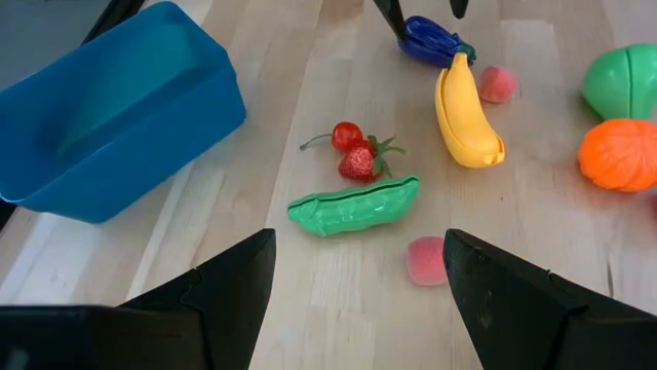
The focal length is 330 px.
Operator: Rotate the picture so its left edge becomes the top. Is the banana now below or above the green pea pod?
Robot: below
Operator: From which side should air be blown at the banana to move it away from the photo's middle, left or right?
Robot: left
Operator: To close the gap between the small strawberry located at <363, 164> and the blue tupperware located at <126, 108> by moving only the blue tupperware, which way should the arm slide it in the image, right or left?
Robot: right
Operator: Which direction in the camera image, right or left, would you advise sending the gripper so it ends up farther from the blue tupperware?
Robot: right
